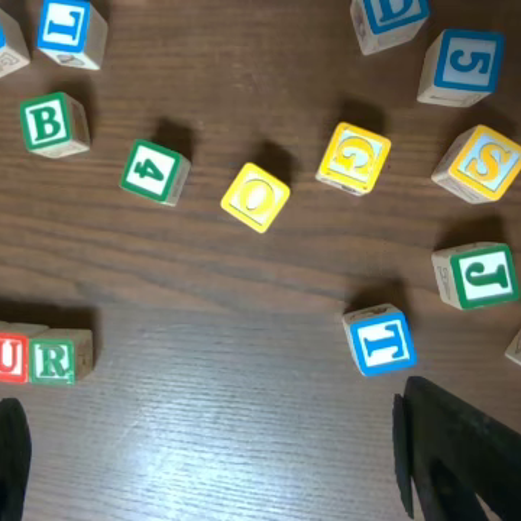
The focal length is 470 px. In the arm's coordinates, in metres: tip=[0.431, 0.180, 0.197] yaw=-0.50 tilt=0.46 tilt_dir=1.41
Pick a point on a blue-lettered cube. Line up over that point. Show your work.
Blue-lettered cube: at (381, 340)
Going straight down, the gripper lands at: (254, 314)
Error right in the picture ≈ 0.070 m
Error up in the picture ≈ -0.009 m
Picture right, in the arm's axes = (cos(yaw), sin(yaw)) = (cos(-0.50), sin(-0.50)) = (0.878, -0.479)
Picture up, in the arm's axes = (-sin(yaw), cos(yaw)) = (0.479, 0.878)
Move = error right × picture right + error up × picture up = 0.070 × (0.878, -0.479) + (-0.009) × (0.479, 0.878) = (0.057, -0.041) m
Goal = tip + move = (0.431, 0.180) + (0.057, -0.041) = (0.488, 0.139) m
Length of the move = √(0.057² + (-0.041)²) = 0.070 m
Already lined up (within 0.02 m)? 0.070 ≥ 0.02, so no
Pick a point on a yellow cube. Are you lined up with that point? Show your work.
Yellow cube: at (255, 197)
Going straight down, the gripper lands at: (254, 314)
Error right in the picture ≈ 0.002 m
Error up in the picture ≈ 0.069 m
Picture right, in the arm's axes = (cos(yaw), sin(yaw)) = (cos(-0.50), sin(-0.50)) = (0.878, -0.479)
Picture up, in the arm's axes = (-sin(yaw), cos(yaw)) = (0.479, 0.878)
Move = error right × picture right + error up × picture up = 0.002 × (0.878, -0.479) + 0.069 × (0.479, 0.878) = (0.035, 0.060) m
Goal = tip + move = (0.431, 0.180) + (0.035, 0.060) = (0.466, 0.240) m
Length of the move = √(0.035² + 0.060²) = 0.069 m
Lined up (within 0.02 m)? 0.069 ≥ 0.02, so no
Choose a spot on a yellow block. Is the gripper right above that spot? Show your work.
Yellow block: at (489, 161)
Going straight down, the gripper lands at: (254, 314)
Error right in the picture ≈ 0.122 m
Error up in the picture ≈ 0.086 m
Picture right, in the arm's axes = (cos(yaw), sin(yaw)) = (cos(-0.50), sin(-0.50)) = (0.878, -0.479)
Picture up, in the arm's axes = (-sin(yaw), cos(yaw)) = (0.479, 0.878)
Move = error right × picture right + error up × picture up = 0.122 × (0.878, -0.479) + 0.086 × (0.479, 0.878) = (0.148, 0.017) m
Goal = tip + move = (0.431, 0.180) + (0.148, 0.017) = (0.579, 0.197) m
Length of the move = √(0.148² + 0.017²) = 0.149 m
Lined up (within 0.02 m)? 0.149 ≥ 0.02, so no
